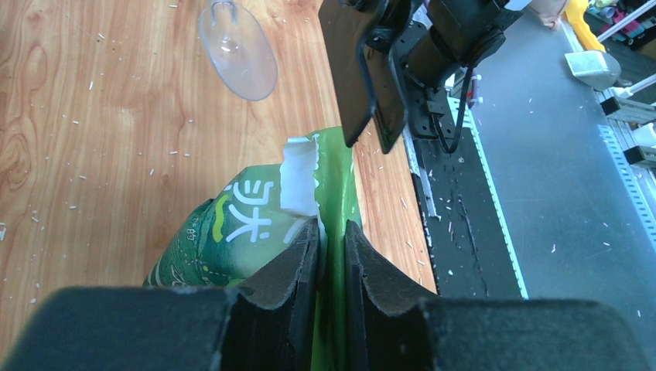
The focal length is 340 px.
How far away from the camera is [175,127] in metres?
0.302

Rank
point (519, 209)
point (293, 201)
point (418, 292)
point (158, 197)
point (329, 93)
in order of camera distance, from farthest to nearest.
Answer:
1. point (519, 209)
2. point (329, 93)
3. point (158, 197)
4. point (293, 201)
5. point (418, 292)

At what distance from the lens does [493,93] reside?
0.522 meters

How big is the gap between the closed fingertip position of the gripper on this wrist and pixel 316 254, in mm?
43

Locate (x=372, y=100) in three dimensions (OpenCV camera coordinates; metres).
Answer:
(0.013, -0.030, 0.114)

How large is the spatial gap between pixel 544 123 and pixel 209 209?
57.6 cm

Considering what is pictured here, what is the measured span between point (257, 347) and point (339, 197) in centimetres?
9.3

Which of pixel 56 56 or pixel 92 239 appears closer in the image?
pixel 92 239

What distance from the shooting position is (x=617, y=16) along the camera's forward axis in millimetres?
2599

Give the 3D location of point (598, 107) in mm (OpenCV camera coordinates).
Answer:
(525, -163, 658)

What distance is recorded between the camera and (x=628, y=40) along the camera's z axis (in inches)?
111.54

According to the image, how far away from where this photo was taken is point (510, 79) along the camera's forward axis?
0.560 metres

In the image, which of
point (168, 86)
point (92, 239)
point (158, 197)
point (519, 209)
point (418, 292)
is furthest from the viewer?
point (519, 209)

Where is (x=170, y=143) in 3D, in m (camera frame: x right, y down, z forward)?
(-0.145, -0.040, 0.295)

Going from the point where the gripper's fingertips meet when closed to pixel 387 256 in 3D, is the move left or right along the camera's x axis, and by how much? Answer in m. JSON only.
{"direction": "right", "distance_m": 0.056}

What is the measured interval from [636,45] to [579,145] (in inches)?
131.86

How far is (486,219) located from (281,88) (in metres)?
0.292

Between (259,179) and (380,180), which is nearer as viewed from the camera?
(259,179)

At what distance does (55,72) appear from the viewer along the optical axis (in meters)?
0.277

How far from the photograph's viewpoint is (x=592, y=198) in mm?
530

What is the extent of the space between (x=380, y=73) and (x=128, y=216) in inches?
9.11

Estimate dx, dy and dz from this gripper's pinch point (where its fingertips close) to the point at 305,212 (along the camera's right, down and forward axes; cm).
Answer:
(-1.2, -0.7, 0.4)

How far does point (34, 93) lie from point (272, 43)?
8.91 inches

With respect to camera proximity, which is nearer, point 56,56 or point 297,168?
point 297,168

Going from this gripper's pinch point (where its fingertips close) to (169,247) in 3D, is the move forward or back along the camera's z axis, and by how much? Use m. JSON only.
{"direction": "forward", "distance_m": 0.033}

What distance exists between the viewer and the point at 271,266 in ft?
0.306

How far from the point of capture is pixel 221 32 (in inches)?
14.20
